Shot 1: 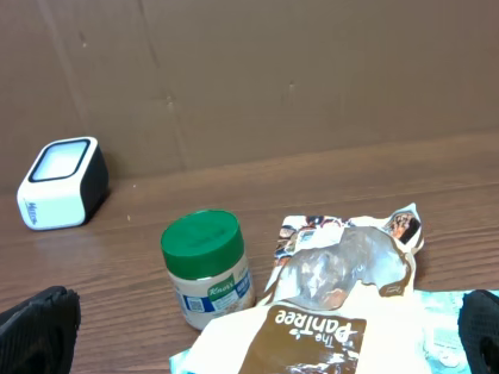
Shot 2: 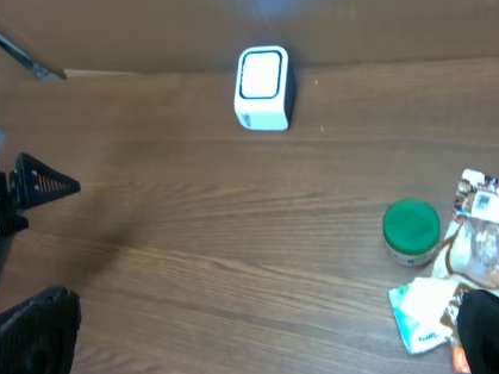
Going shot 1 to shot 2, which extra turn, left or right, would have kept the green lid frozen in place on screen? Right.
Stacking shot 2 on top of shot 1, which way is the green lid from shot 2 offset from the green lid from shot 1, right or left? Right.
